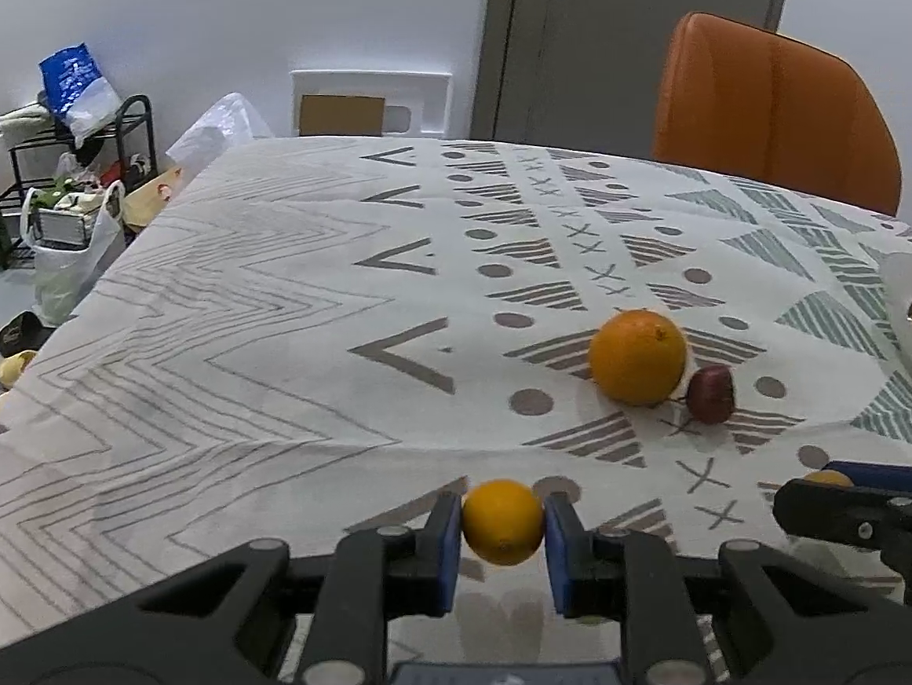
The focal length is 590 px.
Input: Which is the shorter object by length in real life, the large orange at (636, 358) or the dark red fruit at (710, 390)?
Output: The dark red fruit
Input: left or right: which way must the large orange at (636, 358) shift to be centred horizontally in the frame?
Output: Left
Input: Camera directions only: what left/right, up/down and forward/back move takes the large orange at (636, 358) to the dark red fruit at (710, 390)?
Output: Right 3.3 cm, then down 1.3 cm, then forward 0.5 cm
